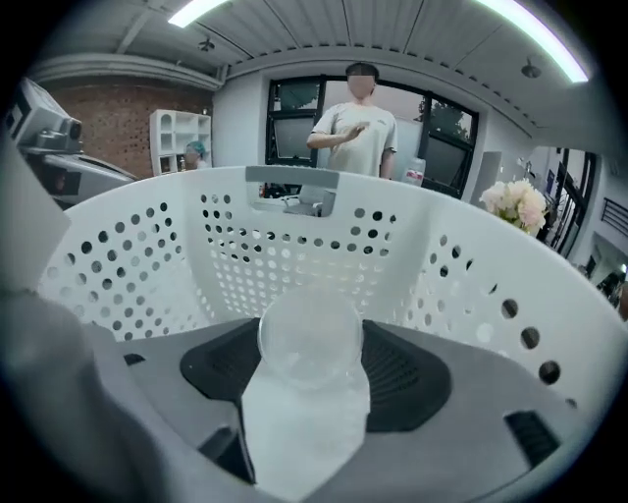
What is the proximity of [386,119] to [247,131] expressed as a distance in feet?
7.790

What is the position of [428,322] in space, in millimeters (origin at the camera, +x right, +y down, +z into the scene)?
(85, 54, 88)

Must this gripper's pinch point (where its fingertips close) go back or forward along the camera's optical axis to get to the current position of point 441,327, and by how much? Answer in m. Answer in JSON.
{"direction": "back", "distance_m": 0.035}

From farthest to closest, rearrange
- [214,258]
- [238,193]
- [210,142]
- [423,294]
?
[210,142] → [214,258] → [238,193] → [423,294]

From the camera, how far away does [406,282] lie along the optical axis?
0.394ft

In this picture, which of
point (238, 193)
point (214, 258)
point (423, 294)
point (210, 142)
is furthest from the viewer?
point (210, 142)

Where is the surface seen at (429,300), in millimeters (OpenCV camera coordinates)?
(85, 37, 91)

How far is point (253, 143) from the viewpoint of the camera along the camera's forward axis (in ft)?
6.910

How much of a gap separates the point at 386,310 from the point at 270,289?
128 millimetres

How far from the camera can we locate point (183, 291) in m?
0.136

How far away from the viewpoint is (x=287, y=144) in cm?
235.6

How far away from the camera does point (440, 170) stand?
1.843m

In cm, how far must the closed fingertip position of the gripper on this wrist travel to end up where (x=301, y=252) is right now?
6.0

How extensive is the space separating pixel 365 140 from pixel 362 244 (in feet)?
3.130

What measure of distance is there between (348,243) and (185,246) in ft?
0.579

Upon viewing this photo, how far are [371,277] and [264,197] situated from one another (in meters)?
2.865

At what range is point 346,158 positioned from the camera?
0.832 metres

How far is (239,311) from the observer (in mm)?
188

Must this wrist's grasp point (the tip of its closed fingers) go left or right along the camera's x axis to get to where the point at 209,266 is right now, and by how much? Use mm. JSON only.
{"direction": "left", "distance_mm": 122}

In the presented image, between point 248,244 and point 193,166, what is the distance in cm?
190.0

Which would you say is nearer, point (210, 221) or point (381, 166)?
point (210, 221)

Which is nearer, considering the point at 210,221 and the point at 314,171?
the point at 314,171

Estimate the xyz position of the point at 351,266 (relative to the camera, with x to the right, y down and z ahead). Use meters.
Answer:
(0.035, 0.015, 0.136)

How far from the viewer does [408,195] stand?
10.0 cm

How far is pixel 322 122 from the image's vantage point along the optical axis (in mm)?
788

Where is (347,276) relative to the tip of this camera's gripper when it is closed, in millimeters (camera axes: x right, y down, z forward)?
(39, -27, 34)

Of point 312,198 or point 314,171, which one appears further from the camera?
point 312,198
